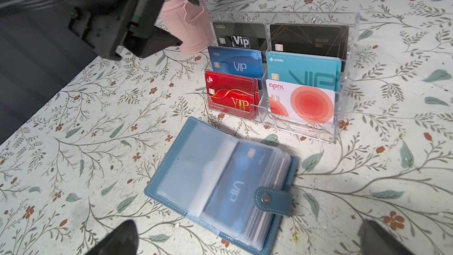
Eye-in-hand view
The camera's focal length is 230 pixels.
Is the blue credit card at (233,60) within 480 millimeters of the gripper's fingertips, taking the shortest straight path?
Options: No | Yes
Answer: Yes
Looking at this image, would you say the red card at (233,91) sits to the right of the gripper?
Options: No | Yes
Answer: No
